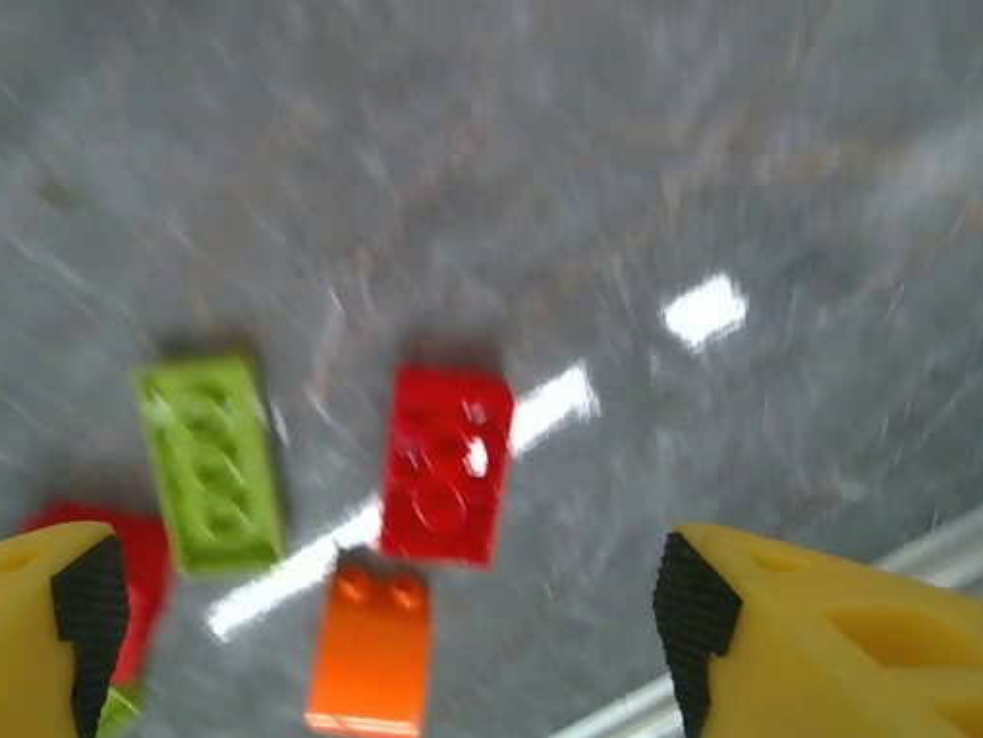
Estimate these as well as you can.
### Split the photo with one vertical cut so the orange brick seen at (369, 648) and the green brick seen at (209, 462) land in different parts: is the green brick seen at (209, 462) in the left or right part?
Left.

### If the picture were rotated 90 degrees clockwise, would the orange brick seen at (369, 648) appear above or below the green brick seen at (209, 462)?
Below.

